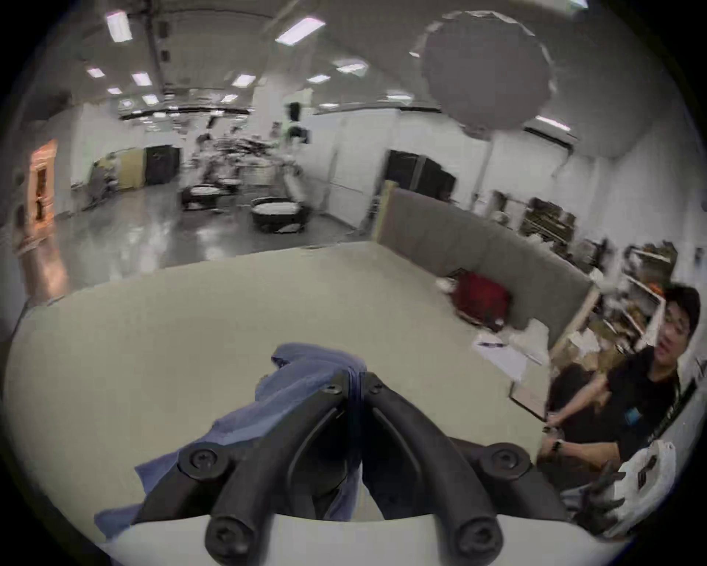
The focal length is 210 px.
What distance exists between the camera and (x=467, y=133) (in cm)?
452.6

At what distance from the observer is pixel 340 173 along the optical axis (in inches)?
112.50

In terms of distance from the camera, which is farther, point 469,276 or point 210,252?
point 210,252

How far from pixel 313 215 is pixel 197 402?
3.29 meters

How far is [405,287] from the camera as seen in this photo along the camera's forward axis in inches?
32.22

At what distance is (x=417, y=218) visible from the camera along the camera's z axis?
0.99 meters

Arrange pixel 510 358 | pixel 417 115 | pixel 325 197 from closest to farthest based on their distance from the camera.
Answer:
pixel 510 358 → pixel 325 197 → pixel 417 115

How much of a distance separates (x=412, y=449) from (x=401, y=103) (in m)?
8.78

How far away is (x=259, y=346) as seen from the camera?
0.42m

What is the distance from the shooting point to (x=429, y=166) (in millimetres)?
3599

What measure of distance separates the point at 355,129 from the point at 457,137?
4.45 metres

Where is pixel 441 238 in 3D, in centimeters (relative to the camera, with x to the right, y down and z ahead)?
(41.1, -21.3, 91.0)

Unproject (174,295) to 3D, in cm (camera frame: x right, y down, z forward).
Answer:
(-53.6, 3.4, 47.6)

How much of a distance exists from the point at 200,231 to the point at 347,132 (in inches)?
95.56

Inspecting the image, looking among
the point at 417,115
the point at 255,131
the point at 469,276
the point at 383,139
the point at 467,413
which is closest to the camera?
the point at 467,413

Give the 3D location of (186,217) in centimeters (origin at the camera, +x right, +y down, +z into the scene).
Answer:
(-245.8, -96.7, 233.0)

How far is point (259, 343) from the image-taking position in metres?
0.43

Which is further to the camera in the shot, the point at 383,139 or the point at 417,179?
the point at 417,179

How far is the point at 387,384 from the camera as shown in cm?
41.6

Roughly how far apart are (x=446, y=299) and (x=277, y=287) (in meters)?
0.64

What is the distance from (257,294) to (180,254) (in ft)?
5.51

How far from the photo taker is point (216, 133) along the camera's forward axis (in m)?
2.21

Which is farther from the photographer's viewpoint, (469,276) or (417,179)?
(417,179)
